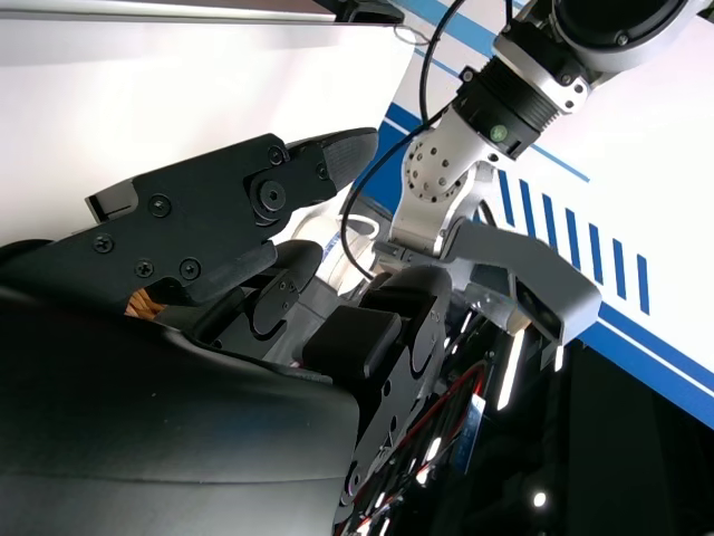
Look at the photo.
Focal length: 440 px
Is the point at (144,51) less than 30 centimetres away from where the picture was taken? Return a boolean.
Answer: true
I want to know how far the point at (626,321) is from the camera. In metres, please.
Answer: 1.107
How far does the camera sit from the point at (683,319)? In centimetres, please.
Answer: 105.1
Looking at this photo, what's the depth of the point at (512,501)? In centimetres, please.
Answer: 351.7
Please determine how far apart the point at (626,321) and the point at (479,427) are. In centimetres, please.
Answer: 385.0
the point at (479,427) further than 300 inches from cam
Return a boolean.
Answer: false
